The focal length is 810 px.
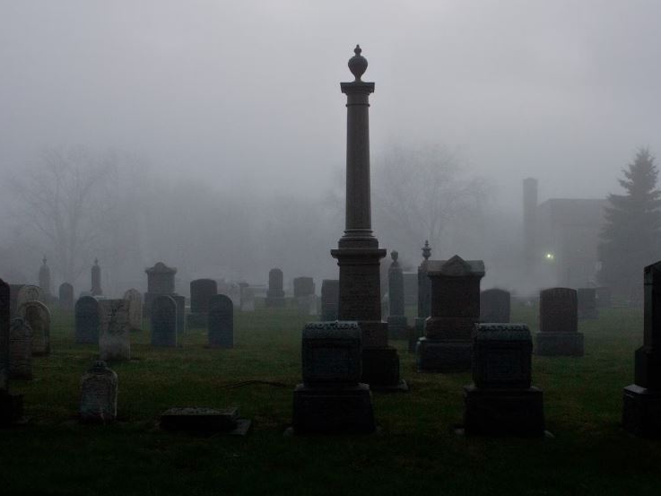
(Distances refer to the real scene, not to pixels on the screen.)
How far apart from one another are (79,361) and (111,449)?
26.5 ft

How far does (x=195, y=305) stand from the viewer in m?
26.0

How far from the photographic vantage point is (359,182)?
11.8 m

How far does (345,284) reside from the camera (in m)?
11.6

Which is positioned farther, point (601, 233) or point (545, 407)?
point (601, 233)

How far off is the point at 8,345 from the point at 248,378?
14.9 ft

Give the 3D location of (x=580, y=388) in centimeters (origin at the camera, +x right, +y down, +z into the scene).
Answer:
(360, 203, 1172)

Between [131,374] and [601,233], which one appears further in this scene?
[601,233]

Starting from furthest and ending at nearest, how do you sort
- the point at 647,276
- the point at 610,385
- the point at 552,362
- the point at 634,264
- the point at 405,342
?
the point at 634,264
the point at 405,342
the point at 552,362
the point at 610,385
the point at 647,276

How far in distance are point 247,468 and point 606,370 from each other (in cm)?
906

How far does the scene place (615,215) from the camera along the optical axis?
1937 inches

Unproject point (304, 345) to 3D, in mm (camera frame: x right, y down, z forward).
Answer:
(-269, 1009, 8332)

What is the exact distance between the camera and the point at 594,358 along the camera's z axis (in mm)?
16363

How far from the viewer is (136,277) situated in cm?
7628

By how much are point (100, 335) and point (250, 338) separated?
636 centimetres

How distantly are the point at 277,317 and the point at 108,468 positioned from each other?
24.2 m

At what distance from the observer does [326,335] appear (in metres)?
8.34

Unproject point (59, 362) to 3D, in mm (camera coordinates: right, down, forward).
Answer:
(-4981, 2111, 14739)

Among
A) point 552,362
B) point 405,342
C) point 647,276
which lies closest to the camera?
point 647,276

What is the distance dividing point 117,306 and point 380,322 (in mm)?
6170

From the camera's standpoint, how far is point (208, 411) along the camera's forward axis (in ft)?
28.0

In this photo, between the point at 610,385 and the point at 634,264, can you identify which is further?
the point at 634,264

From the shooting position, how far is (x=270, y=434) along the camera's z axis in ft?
27.0
